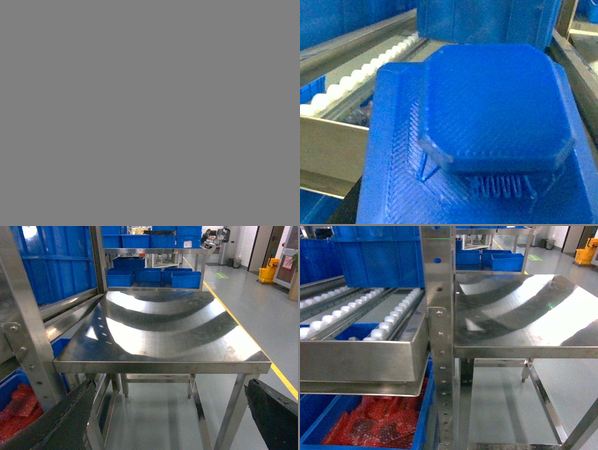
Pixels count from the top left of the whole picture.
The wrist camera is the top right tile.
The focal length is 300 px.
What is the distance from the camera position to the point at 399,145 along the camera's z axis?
0.217 ft

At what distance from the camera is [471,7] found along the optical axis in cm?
68.6

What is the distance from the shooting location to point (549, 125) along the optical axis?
2.46 inches

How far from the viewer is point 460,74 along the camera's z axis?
6.7cm

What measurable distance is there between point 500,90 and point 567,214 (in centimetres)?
2.9

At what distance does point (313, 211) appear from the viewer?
0.714 meters

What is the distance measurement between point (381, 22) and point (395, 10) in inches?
5.74

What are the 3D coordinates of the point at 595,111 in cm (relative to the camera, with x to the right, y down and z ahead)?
(19.5, -0.1, 40.3)

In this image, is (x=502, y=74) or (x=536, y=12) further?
(x=536, y=12)

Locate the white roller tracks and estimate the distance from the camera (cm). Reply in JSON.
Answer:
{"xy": [360, 78], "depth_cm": 48.4}

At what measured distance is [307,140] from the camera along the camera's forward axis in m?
0.302

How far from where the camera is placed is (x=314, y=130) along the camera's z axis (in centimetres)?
29.4

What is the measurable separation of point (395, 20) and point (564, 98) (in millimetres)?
820

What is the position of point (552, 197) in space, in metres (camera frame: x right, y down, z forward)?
(0.021, 0.018, 0.063)

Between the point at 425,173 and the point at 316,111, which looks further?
the point at 316,111

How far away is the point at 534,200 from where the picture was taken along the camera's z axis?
6.3cm

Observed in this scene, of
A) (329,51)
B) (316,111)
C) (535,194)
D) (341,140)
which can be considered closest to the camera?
(535,194)

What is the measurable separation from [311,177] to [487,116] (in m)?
0.312
